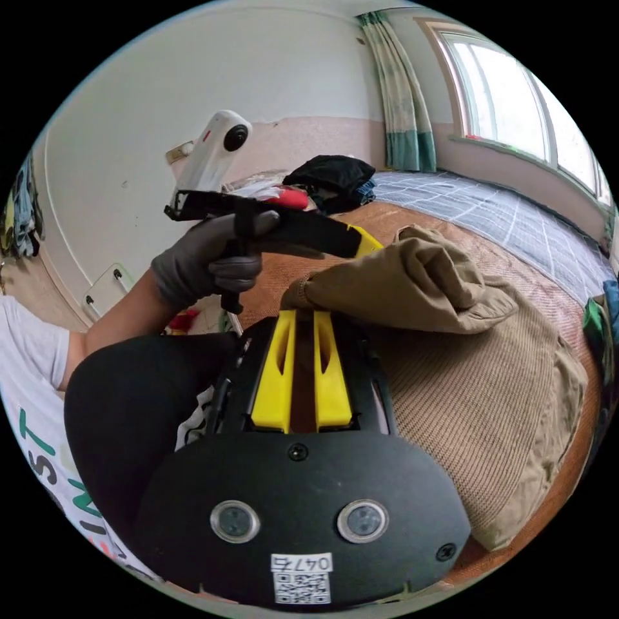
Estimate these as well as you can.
* **depth at pixel <326, 158>:** 29.1 inches
* **pixel <387, 173> or the sweater at <451, 361> in front:** The sweater at <451, 361>
* **farther item, pixel <360, 194> vs pixel <412, 404>:** Pixel <360, 194>
* **Euclidean distance the sweater at <451, 361> to pixel <412, 404>:** 3.7 inches
* **nearest to cam (pixel <260, 168>|pixel <411, 378>):** Pixel <411, 378>
* **pixel <257, 463> distance from lens:** 1.7 inches
